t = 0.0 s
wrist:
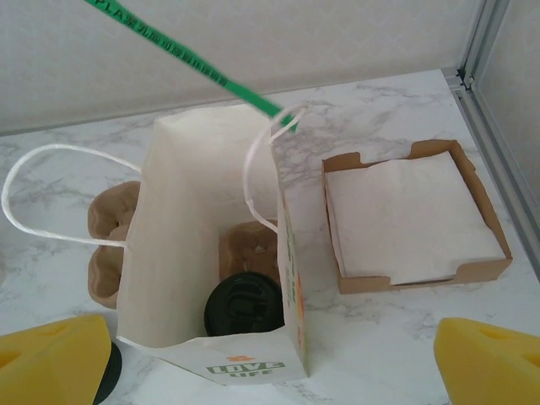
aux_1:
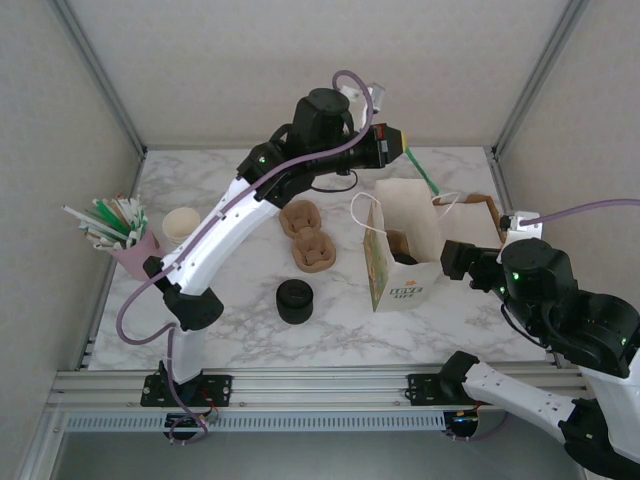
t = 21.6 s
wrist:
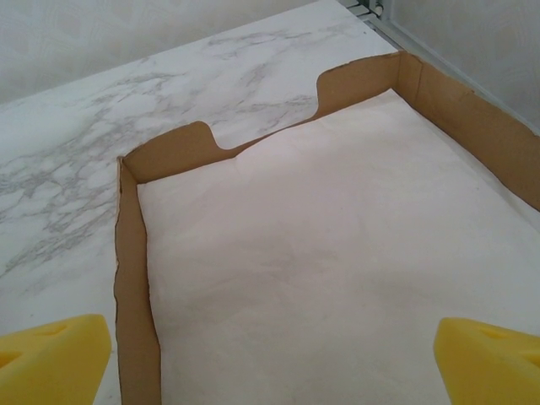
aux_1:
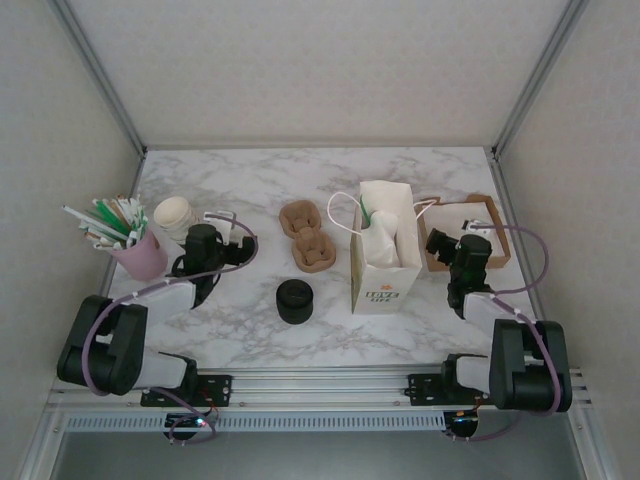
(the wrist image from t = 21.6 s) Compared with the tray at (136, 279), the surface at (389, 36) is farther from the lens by twenty centimetres.
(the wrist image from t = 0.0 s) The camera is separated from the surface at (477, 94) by sixty-six centimetres.
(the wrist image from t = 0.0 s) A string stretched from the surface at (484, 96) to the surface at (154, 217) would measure sixty-eight centimetres.
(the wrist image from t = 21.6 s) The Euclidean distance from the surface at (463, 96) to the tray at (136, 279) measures twenty-one centimetres.
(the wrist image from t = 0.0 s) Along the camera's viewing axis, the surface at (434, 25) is sixty-three centimetres out.
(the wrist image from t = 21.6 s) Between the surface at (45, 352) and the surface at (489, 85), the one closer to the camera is the surface at (45, 352).
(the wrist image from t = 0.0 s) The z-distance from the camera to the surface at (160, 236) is thirty centimetres.
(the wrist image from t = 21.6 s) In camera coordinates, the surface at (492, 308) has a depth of fifteen centimetres.
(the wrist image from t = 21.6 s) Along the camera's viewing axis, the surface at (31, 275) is twenty-four centimetres out.
